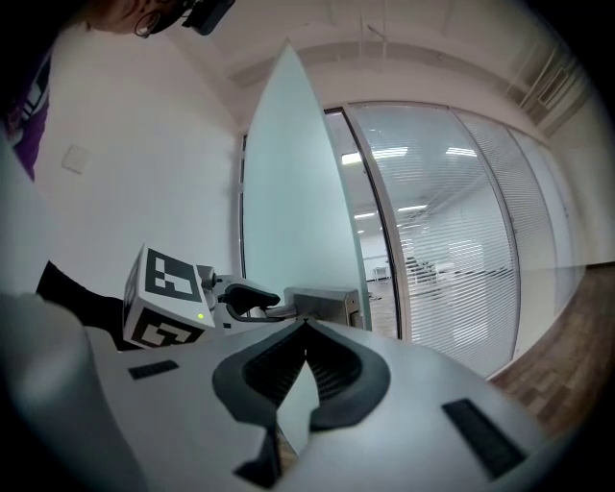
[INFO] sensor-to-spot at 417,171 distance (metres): 0.738
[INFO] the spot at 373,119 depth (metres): 0.854
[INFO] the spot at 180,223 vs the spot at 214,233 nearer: spot at 180,223
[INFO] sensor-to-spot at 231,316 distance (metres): 0.153
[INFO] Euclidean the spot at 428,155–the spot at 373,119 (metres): 0.492
